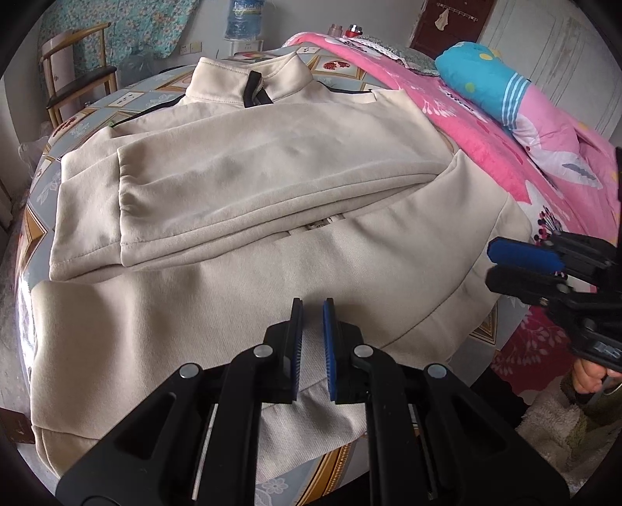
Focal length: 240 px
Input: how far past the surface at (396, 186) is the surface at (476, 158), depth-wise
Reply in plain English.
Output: The extra depth of the surface at (476, 158) over the surface at (396, 186) is 14 centimetres.
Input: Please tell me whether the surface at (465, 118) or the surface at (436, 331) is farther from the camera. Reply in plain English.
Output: Looking at the surface at (465, 118) and the surface at (436, 331), the one further back is the surface at (465, 118).
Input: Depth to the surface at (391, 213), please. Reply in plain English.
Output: The camera sees the surface at (391, 213) at a depth of 18 centimetres.
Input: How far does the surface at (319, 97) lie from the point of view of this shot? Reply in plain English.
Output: In camera coordinates, the surface at (319, 97) has a depth of 31 centimetres.
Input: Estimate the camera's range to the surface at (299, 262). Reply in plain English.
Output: The distance from the camera to the surface at (299, 262) is 14 centimetres.
